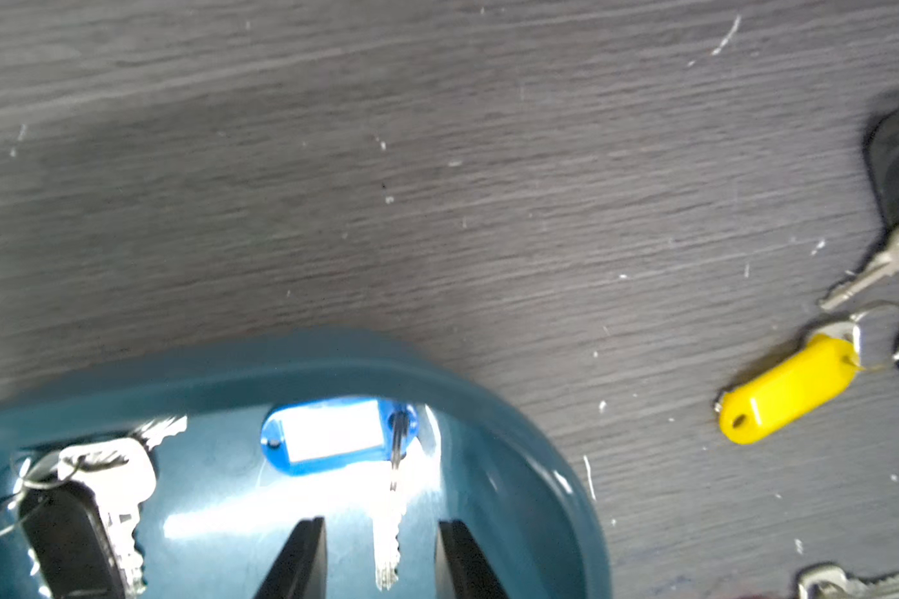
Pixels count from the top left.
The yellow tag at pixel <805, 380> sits 0.139 m from the camera.
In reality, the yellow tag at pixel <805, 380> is 0.018 m wide.
